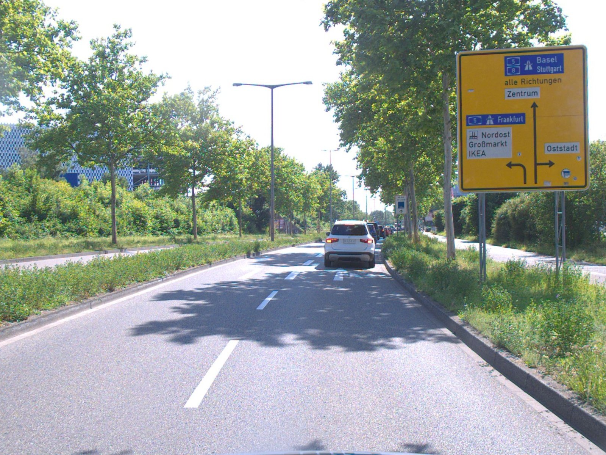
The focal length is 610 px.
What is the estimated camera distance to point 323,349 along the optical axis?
7670 mm

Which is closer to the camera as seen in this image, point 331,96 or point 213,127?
point 331,96

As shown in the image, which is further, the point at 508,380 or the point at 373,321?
the point at 373,321

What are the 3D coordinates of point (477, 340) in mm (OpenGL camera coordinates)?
(2247, -1386, -7875)

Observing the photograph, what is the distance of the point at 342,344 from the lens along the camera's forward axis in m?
7.95

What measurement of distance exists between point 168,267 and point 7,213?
3601 cm

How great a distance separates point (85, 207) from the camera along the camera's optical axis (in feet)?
191

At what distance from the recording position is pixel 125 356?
7116 mm

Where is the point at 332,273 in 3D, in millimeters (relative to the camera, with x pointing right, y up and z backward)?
(928, -1394, -19366)

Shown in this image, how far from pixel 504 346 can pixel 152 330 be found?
190 inches

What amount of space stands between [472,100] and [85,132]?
23.6 meters

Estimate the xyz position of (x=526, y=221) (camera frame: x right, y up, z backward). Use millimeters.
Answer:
(14219, 352, -39003)

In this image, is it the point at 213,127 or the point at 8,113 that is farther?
the point at 213,127

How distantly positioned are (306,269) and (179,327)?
38.8ft

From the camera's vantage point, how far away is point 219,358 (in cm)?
707

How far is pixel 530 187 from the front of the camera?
1393cm

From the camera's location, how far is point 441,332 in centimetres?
903

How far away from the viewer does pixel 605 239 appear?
27927mm

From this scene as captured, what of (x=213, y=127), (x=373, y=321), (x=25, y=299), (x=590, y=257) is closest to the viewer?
(x=25, y=299)

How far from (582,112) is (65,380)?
40.1 ft

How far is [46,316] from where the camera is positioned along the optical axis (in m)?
9.23

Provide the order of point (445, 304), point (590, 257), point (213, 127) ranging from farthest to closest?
point (213, 127) → point (590, 257) → point (445, 304)

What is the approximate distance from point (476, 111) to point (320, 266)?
33.9 feet
